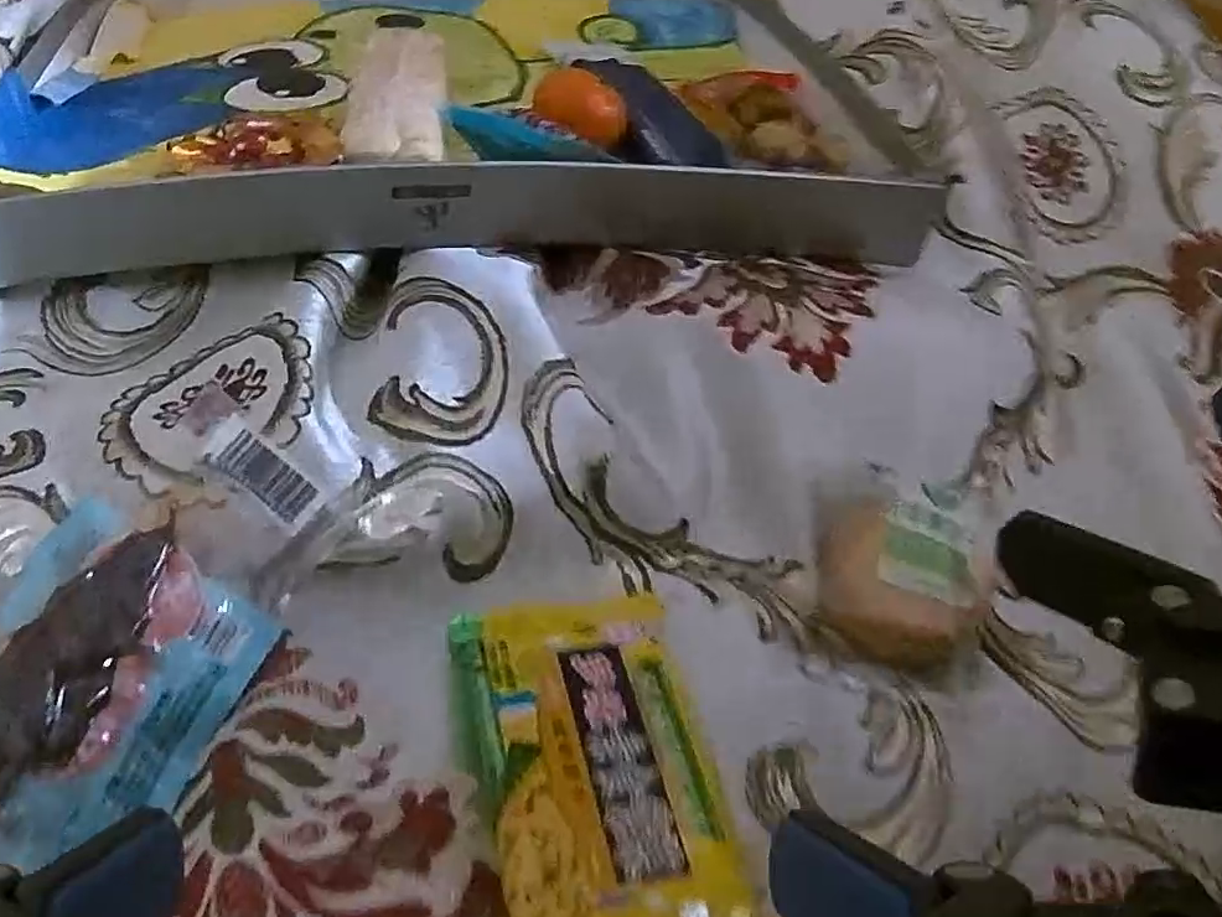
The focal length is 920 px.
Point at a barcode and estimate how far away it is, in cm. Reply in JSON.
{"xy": [246, 464], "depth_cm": 22.2}
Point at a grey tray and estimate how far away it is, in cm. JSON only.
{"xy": [335, 206], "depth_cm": 26.8}
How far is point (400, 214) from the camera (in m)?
0.272
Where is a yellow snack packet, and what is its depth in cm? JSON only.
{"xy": [617, 849], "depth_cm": 18.4}
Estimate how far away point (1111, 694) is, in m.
0.215
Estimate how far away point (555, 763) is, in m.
0.203
